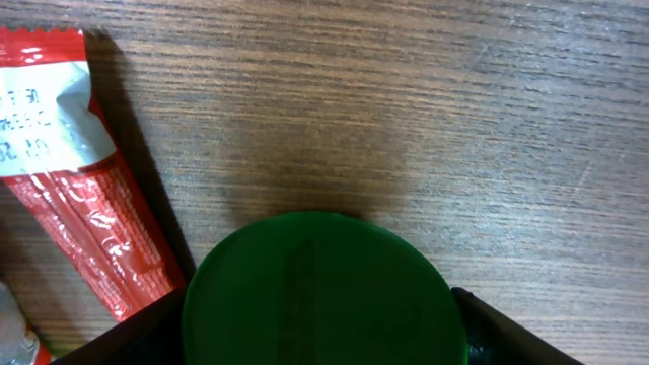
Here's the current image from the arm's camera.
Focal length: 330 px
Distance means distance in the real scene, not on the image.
<question>Please estimate how far the point at (132, 164) lies from the point at (305, 349). A rough figure will do.</question>
<answer>~7 cm</answer>
<question>If I'm looking through this camera, how far away is the point at (504, 124)? A rough figure will do.</question>
<answer>~9 cm</answer>
<question>Of the point at (68, 241) and the point at (453, 350), which lies nearer to the camera?</question>
<answer>The point at (453, 350)</answer>
